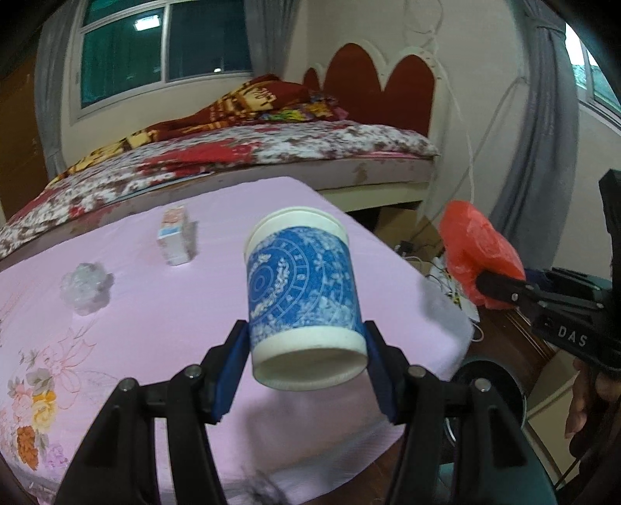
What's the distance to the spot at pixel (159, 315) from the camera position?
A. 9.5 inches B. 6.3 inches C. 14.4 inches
A. 9.5 inches
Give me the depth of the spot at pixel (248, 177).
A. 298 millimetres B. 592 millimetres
B. 592 millimetres
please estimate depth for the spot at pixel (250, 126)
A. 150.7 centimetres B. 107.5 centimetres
B. 107.5 centimetres
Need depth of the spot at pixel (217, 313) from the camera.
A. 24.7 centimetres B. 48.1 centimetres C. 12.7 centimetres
A. 24.7 centimetres
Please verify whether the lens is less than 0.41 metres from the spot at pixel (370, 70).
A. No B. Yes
A. No
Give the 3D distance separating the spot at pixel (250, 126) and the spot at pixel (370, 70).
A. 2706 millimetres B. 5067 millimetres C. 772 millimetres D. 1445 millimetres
C. 772 millimetres
